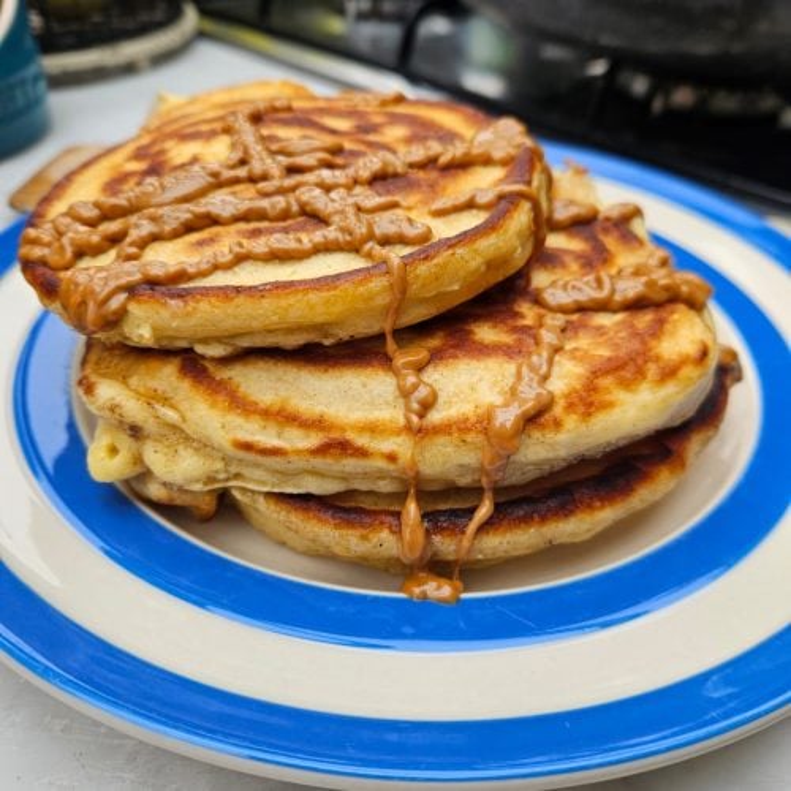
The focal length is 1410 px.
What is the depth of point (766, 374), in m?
0.357
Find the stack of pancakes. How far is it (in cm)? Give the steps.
Pixel: (375, 329)
Edge pixels: (27, 241), (717, 418)
Size in the image = sqrt((717 - 27)^2 + (418 - 241)^2) = 712 px
True size: about 15.5 cm
Distance = focal length * true size / size in the image = 1410 * 15.5 / 712 = 30.7 cm
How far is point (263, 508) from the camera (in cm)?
30.5
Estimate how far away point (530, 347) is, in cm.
30.8
